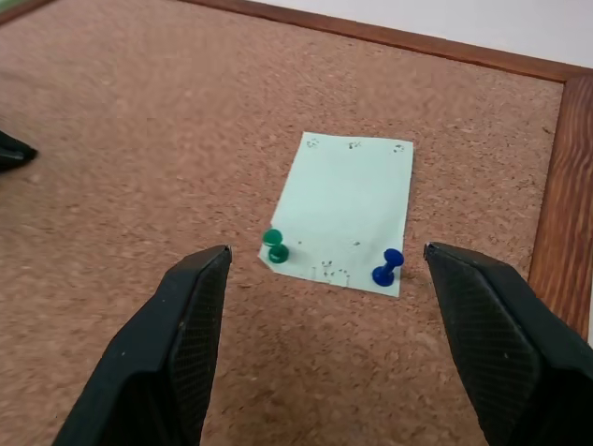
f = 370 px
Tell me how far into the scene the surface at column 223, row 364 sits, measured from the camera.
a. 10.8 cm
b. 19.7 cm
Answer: a. 10.8 cm
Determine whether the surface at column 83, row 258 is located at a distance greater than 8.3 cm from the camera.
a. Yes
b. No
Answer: a. Yes
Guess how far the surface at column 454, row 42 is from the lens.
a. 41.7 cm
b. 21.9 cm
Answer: b. 21.9 cm
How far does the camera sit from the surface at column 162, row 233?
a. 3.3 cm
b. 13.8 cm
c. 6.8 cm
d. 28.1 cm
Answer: b. 13.8 cm
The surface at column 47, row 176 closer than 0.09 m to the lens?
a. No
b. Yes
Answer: a. No
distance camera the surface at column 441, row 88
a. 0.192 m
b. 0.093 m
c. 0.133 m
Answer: a. 0.192 m
